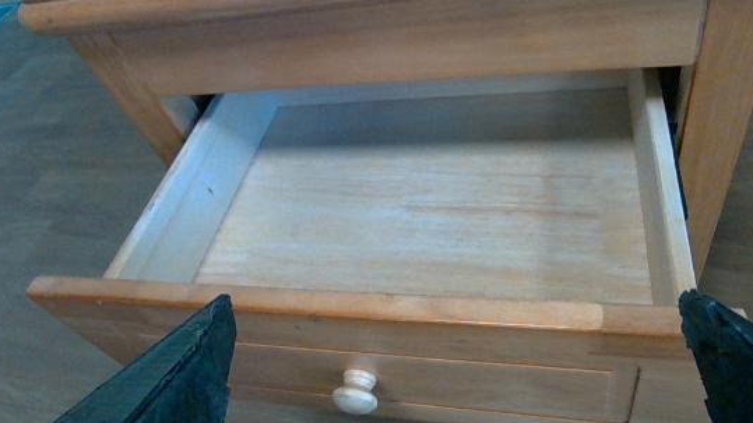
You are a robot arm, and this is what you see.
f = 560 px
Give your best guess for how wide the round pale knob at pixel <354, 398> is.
0.7 inches

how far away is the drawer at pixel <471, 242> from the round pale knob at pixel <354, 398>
Roughly 6.0 inches in a straight line.

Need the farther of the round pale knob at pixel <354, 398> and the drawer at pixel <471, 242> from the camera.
The drawer is further away.

